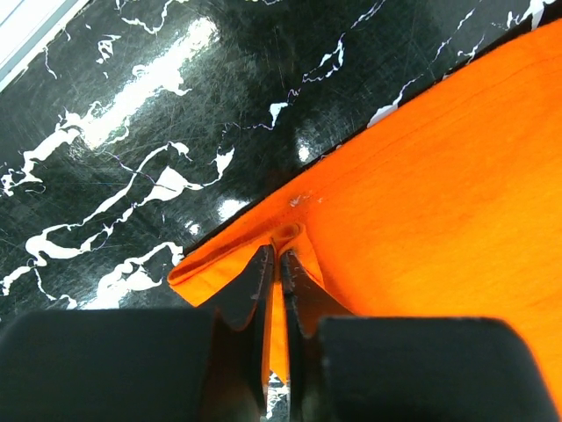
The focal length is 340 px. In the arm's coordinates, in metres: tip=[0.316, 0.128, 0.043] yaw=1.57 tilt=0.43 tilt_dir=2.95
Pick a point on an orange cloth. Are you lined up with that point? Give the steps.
Orange cloth: pixel (430, 217)
Where the gripper would land: (275, 243)
Error right in the image ≈ 0.084 m
Error up in the image ≈ 0.003 m
Image right, in the arm's axes = (cos(yaw), sin(yaw)) = (cos(1.57), sin(1.57)) = (0.001, 1.000)
Image up, in the arm's axes = (-sin(yaw), cos(yaw)) = (-1.000, 0.001)
Move = error right × image right + error up × image up = 0.084 × (0.001, 1.000) + 0.003 × (-1.000, 0.001) = (-0.003, 0.084) m
New position = tip + move = (0.316, 0.128) + (-0.003, 0.084) = (0.313, 0.212) m
Length of the move = √((-0.003)² + 0.084²) = 0.084 m
Lined up (within 0.02 m)? 0.084 ≥ 0.02, so no
